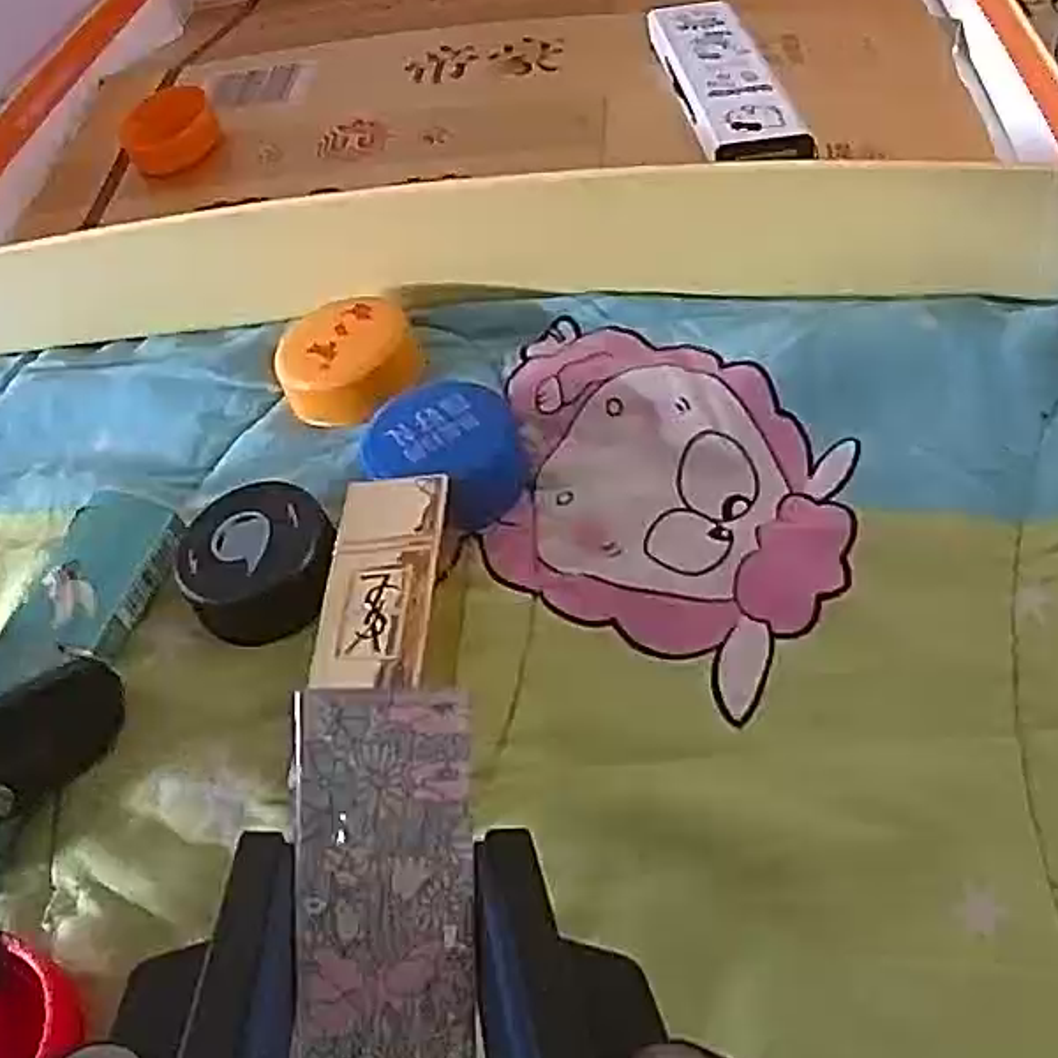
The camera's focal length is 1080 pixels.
Query: Check whether the black cap measures more than 5 cm from side to side.
Result: no
